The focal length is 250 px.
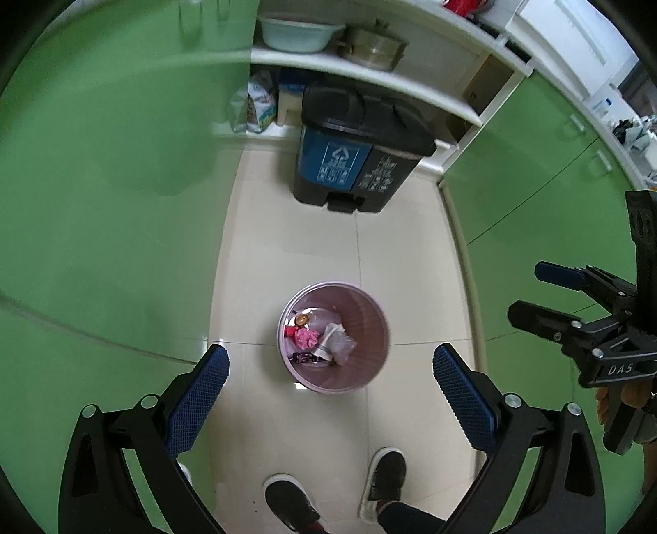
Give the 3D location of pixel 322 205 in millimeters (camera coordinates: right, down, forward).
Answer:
(-30, -271, 911)

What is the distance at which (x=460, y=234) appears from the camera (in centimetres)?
97.9

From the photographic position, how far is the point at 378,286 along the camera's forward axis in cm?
84.4

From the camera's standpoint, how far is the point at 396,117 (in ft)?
2.106

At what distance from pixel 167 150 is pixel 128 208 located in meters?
0.110

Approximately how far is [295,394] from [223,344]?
9.68 inches

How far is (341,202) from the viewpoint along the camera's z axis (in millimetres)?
884

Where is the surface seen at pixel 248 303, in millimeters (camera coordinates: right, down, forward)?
(-244, 73, 718)

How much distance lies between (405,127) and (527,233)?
0.510m

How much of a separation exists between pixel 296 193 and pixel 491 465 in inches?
35.93

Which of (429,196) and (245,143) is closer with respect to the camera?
(245,143)

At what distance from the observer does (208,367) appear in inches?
3.55

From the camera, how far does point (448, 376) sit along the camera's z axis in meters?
0.094

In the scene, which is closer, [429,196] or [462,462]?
[462,462]

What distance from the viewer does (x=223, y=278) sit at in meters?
0.724

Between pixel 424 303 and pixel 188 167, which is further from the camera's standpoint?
pixel 424 303

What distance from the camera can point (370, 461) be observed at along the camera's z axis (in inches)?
24.50

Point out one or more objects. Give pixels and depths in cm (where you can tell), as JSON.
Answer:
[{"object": "pink crumpled scrap", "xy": [307, 336], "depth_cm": 57.2}, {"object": "two-part pedal bin", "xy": [361, 151], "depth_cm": 64.6}, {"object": "clear plastic bag", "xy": [340, 341]}, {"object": "basin", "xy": [302, 35]}, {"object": "round pink waste basket", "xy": [371, 328], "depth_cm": 52.4}, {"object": "steel pot", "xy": [371, 51]}]
